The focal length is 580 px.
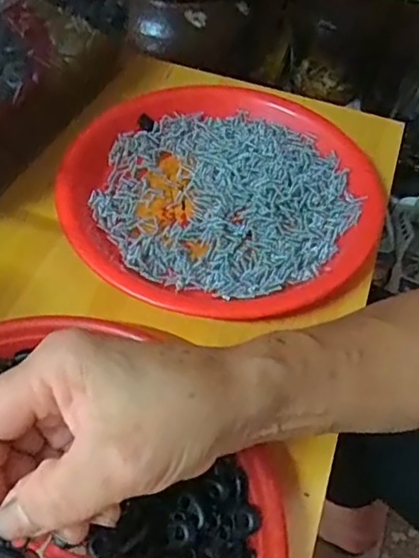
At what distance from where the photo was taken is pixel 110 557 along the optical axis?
0.288m

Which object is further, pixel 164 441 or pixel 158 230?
pixel 158 230

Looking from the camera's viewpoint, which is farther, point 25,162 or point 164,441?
point 25,162

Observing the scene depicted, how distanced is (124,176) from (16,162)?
8.0cm

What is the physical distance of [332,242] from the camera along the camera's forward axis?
41.5 centimetres

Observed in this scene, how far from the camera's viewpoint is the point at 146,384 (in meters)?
0.209

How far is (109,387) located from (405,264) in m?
0.842

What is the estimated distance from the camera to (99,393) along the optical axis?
0.683ft

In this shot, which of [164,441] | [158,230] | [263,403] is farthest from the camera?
[158,230]

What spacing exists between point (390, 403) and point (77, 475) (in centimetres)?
16.7

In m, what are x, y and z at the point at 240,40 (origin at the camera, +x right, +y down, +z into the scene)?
(0.062, -0.477, 1.157)

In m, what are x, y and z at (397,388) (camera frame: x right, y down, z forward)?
(0.093, 0.054, 0.290)

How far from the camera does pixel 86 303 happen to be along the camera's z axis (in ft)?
1.249

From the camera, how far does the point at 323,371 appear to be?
10.34 inches

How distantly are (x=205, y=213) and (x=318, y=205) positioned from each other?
3.34 inches

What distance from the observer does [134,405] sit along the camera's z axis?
0.205m

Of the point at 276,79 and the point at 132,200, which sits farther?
the point at 276,79

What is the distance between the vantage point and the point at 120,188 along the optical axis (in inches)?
17.33

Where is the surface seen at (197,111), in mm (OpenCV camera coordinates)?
(-10, -141, 489)

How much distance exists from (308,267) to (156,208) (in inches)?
4.74

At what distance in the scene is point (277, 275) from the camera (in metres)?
0.389

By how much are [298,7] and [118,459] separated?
0.944 m

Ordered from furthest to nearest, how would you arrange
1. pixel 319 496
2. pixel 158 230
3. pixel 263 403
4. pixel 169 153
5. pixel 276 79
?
pixel 276 79 → pixel 169 153 → pixel 158 230 → pixel 319 496 → pixel 263 403
